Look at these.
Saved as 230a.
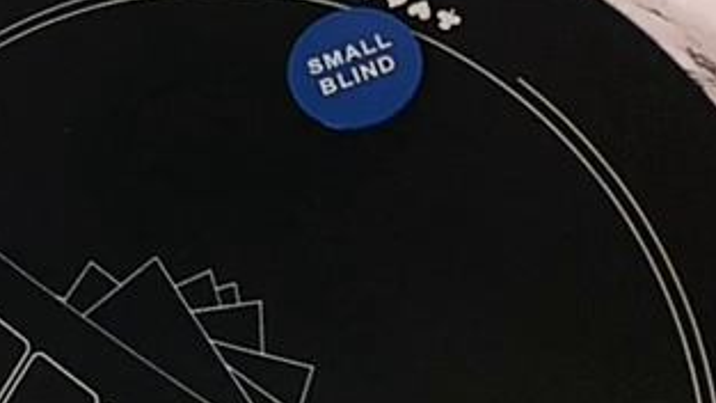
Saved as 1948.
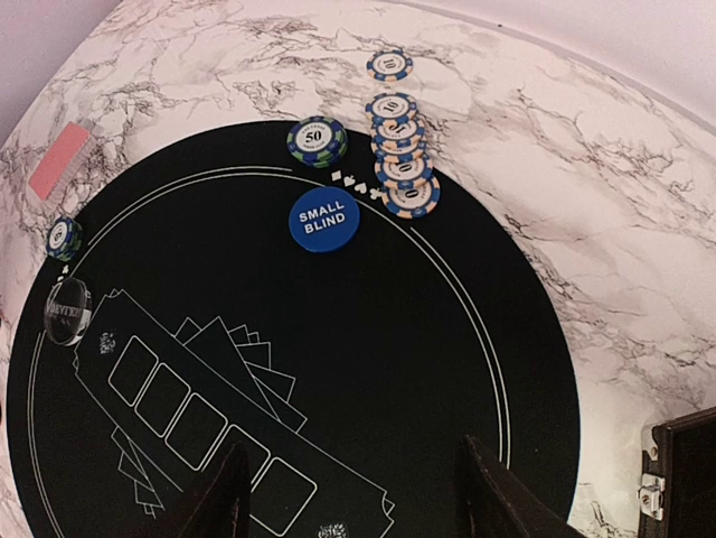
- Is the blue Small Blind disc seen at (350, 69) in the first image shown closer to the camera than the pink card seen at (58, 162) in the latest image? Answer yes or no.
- yes
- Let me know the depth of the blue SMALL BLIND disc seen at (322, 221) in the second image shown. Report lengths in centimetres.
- 25.8 cm
